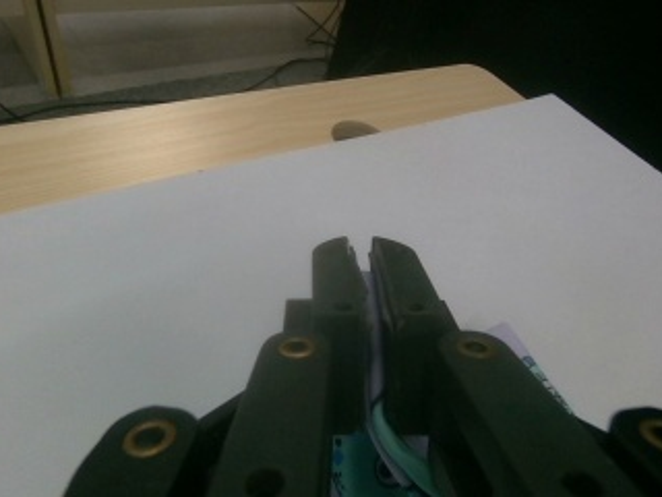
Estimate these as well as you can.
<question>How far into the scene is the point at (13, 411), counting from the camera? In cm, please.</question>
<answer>~16.8 cm</answer>
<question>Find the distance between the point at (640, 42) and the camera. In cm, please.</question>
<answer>~83.3 cm</answer>
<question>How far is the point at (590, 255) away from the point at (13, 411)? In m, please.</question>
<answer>~0.343 m</answer>
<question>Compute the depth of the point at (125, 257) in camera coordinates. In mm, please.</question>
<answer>~224 mm</answer>
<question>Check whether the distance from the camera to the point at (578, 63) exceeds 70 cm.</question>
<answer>Yes</answer>
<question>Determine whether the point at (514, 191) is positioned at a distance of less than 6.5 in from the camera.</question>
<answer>No</answer>
